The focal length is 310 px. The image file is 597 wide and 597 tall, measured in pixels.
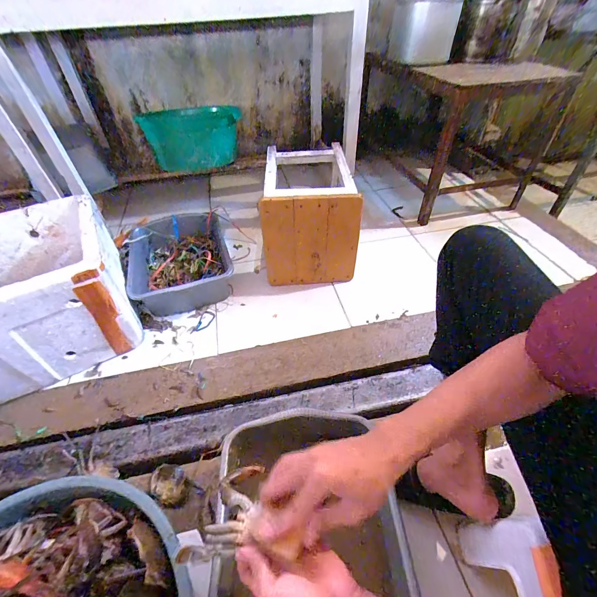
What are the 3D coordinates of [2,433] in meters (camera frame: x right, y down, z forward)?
(-0.685, 0.313, 0.722)

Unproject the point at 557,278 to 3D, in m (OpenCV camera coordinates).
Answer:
(0.869, -0.065, 1.045)

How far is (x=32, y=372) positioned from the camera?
75.0 cm

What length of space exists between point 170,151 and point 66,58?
47.0cm

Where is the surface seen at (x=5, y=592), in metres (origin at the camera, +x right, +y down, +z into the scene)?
(-0.326, 0.327, 0.347)

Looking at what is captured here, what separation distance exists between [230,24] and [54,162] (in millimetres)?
727

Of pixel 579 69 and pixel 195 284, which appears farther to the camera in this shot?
pixel 579 69

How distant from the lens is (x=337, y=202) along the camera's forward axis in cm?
80.7

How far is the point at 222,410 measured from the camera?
0.756 m

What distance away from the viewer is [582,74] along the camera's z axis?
1179 mm

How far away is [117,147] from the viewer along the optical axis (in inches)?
55.71

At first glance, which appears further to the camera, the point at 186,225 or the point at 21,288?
the point at 186,225

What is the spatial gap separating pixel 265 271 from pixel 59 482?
0.720m

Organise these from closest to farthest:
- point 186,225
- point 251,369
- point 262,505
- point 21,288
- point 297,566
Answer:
point 297,566 < point 262,505 < point 21,288 < point 251,369 < point 186,225

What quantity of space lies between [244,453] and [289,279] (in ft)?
1.842

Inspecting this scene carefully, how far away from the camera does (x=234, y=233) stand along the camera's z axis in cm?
119.9

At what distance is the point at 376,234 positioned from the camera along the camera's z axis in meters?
1.192

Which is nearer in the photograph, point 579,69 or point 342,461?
point 342,461

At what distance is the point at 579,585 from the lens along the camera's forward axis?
0.295m

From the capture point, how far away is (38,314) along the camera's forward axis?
0.665m

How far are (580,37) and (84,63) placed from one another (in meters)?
1.850

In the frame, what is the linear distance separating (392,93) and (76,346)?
1.198 metres

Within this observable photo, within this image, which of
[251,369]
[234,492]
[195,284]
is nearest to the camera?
[234,492]
